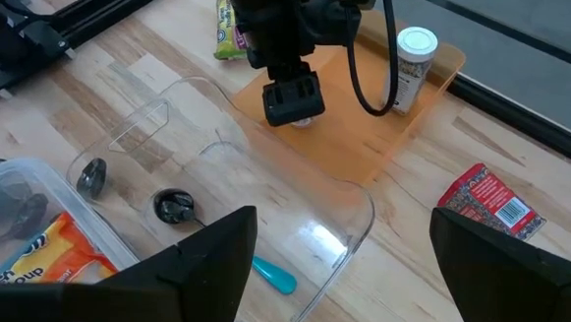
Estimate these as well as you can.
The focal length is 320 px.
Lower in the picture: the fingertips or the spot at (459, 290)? the spot at (459, 290)
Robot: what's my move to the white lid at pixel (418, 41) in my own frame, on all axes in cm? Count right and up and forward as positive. [+10.5, +5.9, +28.9]
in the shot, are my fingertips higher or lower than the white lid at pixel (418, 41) lower
